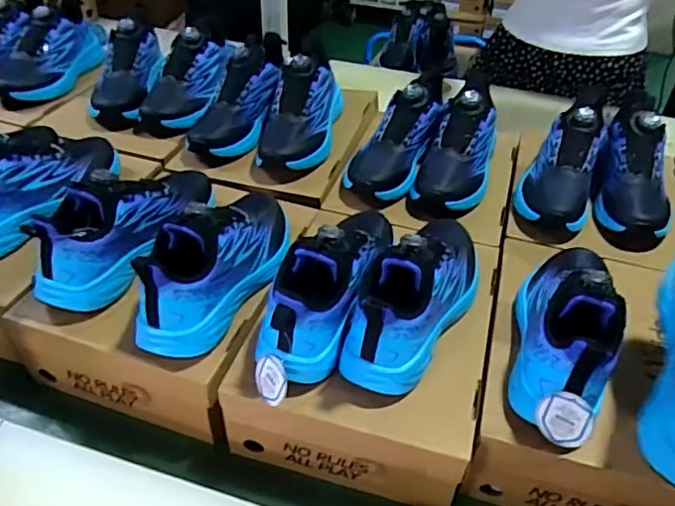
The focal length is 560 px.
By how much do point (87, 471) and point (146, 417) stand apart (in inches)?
3.52

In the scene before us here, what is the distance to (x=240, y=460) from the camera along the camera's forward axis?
670 mm

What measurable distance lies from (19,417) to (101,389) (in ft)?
0.401

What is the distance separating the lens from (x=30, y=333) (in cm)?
63.1

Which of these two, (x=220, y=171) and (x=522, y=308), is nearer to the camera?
(x=522, y=308)

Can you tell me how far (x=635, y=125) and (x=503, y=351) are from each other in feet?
1.342

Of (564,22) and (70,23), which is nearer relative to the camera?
(70,23)

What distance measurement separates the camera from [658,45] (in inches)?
54.81

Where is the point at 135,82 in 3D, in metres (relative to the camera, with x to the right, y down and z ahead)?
(-0.336, -0.283, 0.949)

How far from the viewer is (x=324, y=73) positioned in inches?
34.19

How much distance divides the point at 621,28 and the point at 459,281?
31.87 inches

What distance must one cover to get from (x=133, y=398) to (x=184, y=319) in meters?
0.144

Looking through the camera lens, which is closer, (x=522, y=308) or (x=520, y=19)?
(x=522, y=308)

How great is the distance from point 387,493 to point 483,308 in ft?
0.756

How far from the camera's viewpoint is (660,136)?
0.777m

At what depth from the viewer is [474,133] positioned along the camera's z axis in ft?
2.638

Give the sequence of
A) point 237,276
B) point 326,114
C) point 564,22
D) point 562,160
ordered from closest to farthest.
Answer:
point 237,276
point 562,160
point 326,114
point 564,22

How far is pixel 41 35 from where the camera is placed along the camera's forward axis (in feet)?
3.333

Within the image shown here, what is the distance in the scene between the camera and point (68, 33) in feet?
3.341

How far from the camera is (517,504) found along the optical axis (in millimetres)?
573

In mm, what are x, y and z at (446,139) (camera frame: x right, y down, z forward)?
(156, -163, 804)

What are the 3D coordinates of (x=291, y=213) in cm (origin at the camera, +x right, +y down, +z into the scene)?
(-6.1, -5.2, 75.4)

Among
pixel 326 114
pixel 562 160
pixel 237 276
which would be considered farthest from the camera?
pixel 326 114
